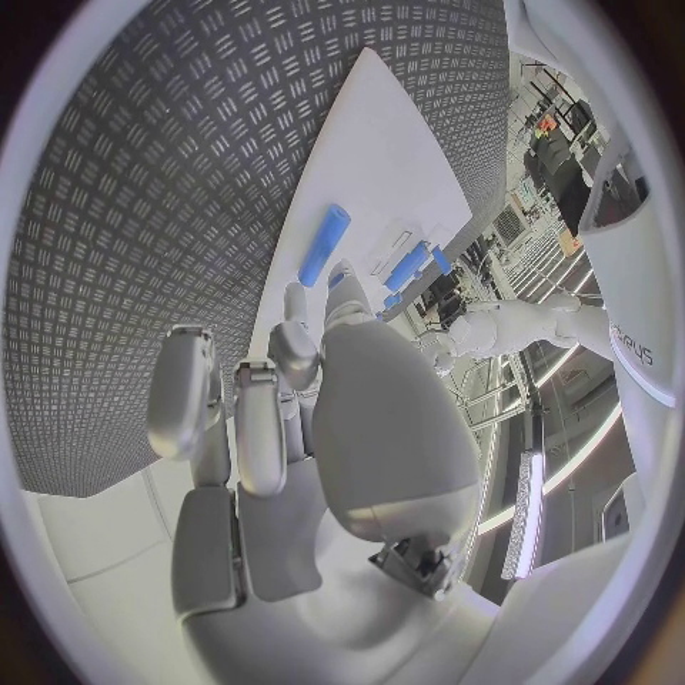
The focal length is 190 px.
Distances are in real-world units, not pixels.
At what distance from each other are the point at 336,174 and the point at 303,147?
0.02 meters

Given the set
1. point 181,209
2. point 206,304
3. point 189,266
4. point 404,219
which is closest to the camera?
point 181,209

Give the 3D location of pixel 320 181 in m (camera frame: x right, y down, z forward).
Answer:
(-0.009, -0.070, 0.092)

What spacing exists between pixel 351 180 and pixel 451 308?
1.96 metres

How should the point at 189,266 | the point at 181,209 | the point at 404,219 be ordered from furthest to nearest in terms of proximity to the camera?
1. the point at 404,219
2. the point at 189,266
3. the point at 181,209

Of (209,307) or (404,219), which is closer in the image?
(209,307)

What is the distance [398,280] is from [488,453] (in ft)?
10.00

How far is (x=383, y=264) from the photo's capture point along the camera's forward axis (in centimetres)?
19.7

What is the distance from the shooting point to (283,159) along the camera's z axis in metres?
0.07

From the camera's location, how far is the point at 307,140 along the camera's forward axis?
73 millimetres

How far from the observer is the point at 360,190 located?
0.11 meters

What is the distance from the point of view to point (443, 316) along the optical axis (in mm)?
1791

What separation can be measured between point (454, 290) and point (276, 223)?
1902mm

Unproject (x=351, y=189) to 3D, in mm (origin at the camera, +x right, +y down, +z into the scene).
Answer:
(10, -76, 106)

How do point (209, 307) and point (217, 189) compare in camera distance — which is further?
point (209, 307)

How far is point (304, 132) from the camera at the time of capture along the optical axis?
6.9 cm

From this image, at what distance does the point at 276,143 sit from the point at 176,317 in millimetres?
104

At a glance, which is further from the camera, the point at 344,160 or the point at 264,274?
the point at 264,274

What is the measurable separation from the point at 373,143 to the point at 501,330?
0.45 metres

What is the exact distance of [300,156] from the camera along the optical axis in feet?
0.26

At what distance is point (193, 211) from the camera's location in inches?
2.58

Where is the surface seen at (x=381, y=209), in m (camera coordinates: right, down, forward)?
(0.036, -0.083, 0.134)

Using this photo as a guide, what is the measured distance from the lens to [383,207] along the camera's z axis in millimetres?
133
